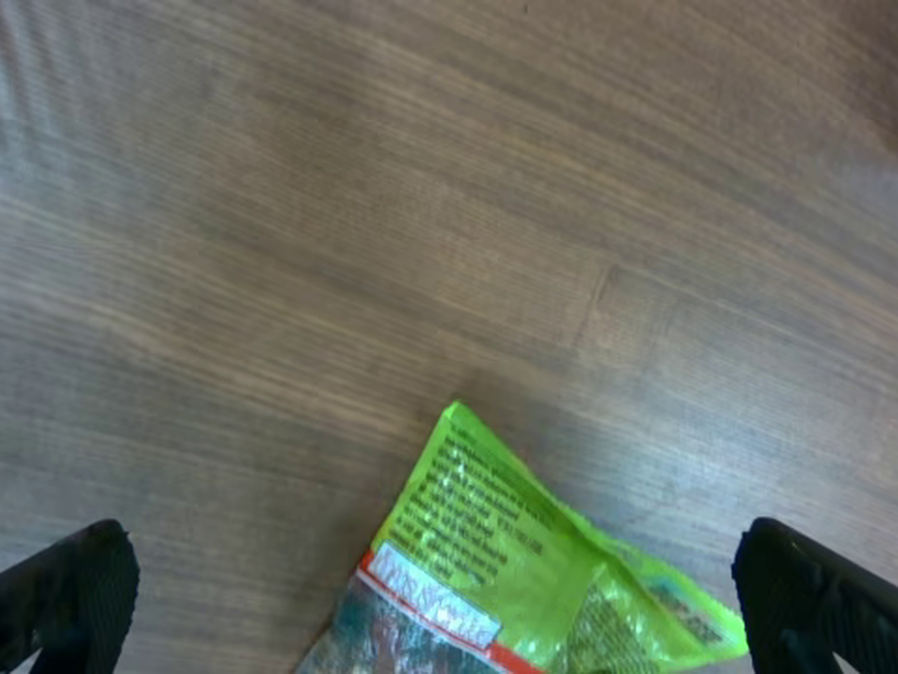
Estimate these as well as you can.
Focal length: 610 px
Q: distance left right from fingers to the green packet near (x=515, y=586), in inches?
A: right 1.1 inches
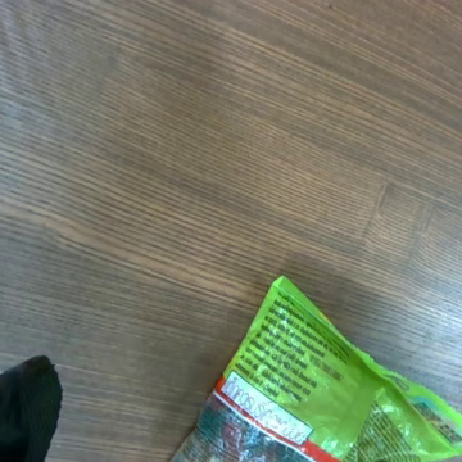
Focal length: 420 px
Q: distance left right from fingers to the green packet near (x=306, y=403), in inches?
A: right 0.8 inches
